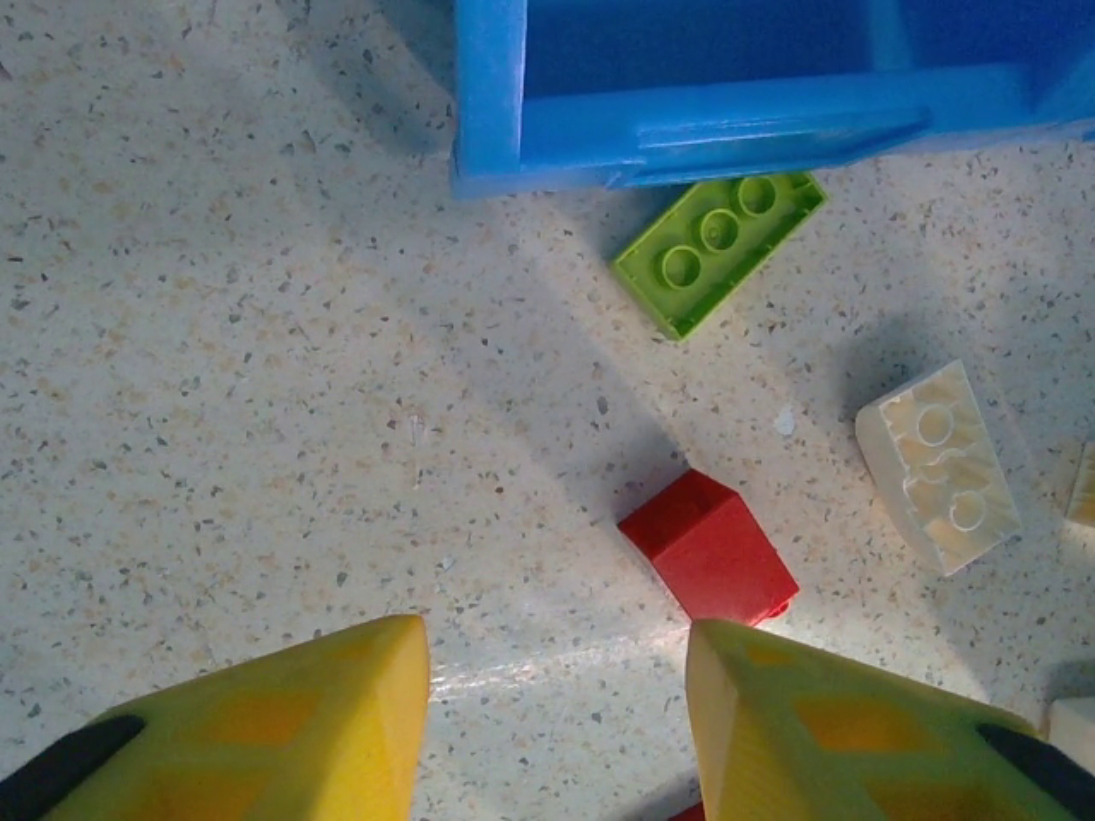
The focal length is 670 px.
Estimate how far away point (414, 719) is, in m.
0.086
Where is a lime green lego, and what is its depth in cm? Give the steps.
Position in the image: (716, 235)
Endpoints: (681, 197), (752, 269)
Apparent span = √((752 - 681)² + (269 - 197)²) = 101 px
Real span ≈ 3.0 cm
Distance = focal length · real span / apparent span = 670 · 3.0 / 101 = 19.9 cm
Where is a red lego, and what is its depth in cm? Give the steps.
Position in the image: (697, 531)
Endpoints: (662, 491), (764, 618)
Apparent span = √((764 - 662)² + (618 - 491)²) = 163 px
Real span ≈ 4.7 cm
Distance = focal length · real span / apparent span = 670 · 4.7 / 163 = 19.3 cm
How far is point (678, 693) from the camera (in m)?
0.226
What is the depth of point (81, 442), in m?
0.181
